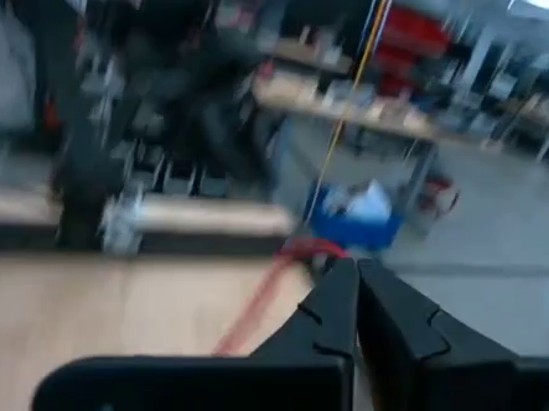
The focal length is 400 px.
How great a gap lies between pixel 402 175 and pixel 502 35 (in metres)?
2.59

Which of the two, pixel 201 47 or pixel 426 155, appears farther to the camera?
pixel 426 155

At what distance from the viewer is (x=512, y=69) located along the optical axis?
489.4cm

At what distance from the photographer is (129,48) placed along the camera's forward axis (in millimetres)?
426

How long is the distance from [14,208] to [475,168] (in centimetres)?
506.8

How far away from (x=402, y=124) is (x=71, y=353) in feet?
7.74

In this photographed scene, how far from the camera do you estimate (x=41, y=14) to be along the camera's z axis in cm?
55.9

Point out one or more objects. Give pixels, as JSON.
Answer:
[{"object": "red rubber band", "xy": [269, 296]}]

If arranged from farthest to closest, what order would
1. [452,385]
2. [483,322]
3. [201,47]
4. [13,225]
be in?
[483,322] → [13,225] → [201,47] → [452,385]

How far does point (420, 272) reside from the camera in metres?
2.42

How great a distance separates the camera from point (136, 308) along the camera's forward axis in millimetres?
563

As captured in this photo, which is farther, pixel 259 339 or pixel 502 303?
pixel 502 303

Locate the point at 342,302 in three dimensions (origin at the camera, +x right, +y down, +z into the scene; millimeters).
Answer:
(13, 19, 76)

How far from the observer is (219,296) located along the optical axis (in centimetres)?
61.9

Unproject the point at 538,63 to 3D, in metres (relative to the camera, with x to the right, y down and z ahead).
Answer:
(3.395, -1.830, 4.816)

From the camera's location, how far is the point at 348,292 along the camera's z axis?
81 mm

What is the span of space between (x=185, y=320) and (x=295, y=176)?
2803 mm

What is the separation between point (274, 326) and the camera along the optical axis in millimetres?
590
